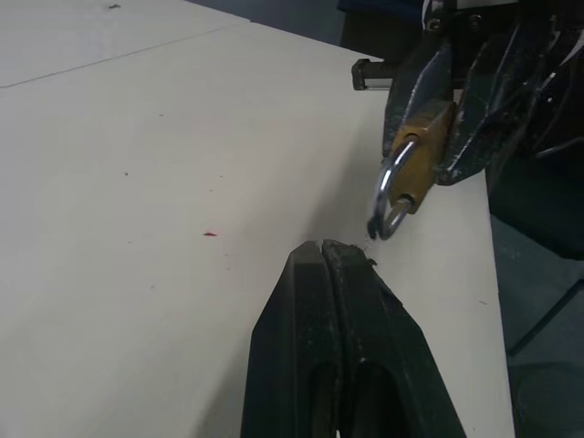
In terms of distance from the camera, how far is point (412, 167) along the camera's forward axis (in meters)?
0.094

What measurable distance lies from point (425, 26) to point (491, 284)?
0.143 metres

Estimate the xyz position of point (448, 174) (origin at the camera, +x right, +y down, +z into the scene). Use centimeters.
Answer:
(4.3, -1.1, 9.8)

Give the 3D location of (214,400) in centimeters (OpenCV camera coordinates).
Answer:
(-2.6, 6.5, 12.7)

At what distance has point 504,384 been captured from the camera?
0.508 feet

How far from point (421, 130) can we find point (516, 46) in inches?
1.94

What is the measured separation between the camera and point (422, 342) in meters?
0.065

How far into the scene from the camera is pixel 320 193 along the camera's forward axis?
23.8 centimetres

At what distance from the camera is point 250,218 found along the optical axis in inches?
8.12

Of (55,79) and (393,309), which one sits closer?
(393,309)

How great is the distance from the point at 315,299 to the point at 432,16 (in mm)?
125

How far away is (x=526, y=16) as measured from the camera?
4.50 inches

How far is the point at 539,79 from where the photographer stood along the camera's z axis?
0.362 feet

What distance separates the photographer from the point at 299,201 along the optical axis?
0.229m

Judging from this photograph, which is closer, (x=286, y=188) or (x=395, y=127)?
(x=395, y=127)

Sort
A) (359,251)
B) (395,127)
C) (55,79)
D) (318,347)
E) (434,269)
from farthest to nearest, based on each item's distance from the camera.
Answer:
(55,79), (434,269), (395,127), (359,251), (318,347)

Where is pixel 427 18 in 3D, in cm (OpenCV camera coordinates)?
(5.4, -7.6, 13.9)

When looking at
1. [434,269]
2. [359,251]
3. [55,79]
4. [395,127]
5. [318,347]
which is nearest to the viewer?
[318,347]

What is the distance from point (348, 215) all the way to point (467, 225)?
8.6 cm

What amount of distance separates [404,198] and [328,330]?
0.049 meters

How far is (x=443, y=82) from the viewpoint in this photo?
0.122 metres

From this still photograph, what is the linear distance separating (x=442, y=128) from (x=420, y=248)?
0.129m

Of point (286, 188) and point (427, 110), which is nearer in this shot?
point (427, 110)
